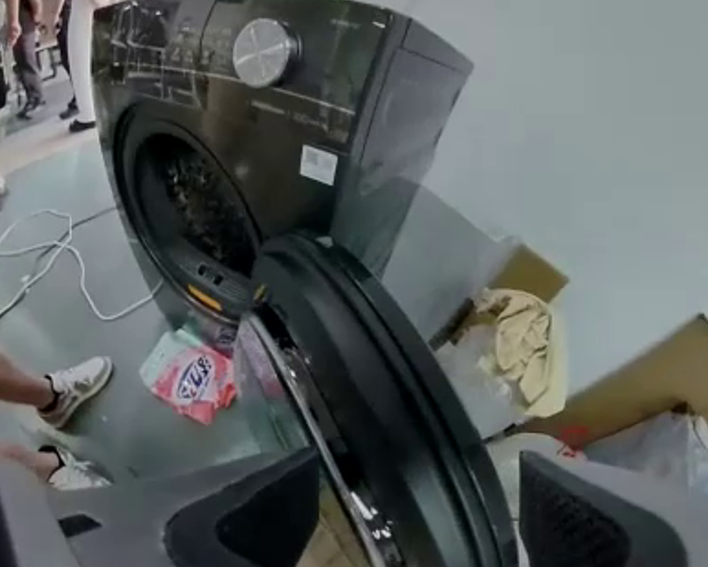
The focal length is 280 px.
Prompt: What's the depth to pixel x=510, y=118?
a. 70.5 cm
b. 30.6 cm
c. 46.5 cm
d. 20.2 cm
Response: a.

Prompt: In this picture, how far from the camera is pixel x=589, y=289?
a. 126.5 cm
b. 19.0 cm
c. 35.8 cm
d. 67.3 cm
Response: d.

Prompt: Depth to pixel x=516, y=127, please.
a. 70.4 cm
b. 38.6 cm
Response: a.

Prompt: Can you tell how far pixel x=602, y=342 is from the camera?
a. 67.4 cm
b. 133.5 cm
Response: a.

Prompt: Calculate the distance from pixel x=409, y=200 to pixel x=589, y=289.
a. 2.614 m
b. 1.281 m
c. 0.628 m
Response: c.

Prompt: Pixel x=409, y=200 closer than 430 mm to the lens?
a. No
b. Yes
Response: a.

